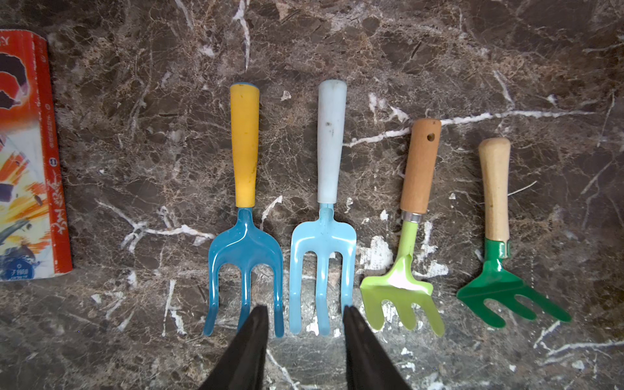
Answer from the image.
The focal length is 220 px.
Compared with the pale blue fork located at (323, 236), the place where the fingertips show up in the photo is lower.
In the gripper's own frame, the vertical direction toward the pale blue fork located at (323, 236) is down.
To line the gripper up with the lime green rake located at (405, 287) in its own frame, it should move 10.1 cm to the right and 8.8 cm down.
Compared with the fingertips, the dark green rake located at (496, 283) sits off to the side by 19.1 cm to the right.
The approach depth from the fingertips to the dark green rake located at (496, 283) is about 9.4 cm.
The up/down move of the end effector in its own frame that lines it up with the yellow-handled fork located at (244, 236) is 3.7 cm down.
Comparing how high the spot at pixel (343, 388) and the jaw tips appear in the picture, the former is lower.
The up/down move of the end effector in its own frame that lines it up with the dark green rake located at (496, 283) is 8.4 cm down.
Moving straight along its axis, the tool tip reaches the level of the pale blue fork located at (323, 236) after 10.6 cm.
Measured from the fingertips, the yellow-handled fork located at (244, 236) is 12.4 cm away.
